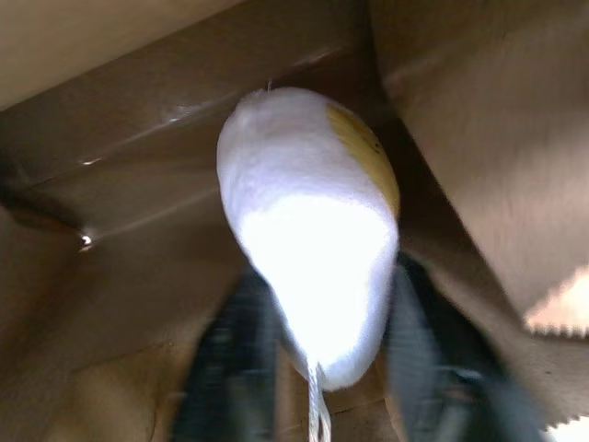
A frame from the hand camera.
1. Depth estimate for the white egg toy at (307,257), please. I need it in centimeters.
7.3
2. How far apart are the white egg toy at (307,257) and pixel (352,322) in real space, point to point? I need it in centimeters.
1.8
3. Tell me the distance from the camera to pixel (314,355). I need it in centimeters.
7.9
4. What depth does the camera see pixel (319,321) at? I need it in centimeters.
7.6
5. I want to know how far pixel (352,322) is from the camera. I need it in centimeters.
7.7
6. How far off is pixel (443,385) from pixel (378,307)? I need it in centimeters.
2.0
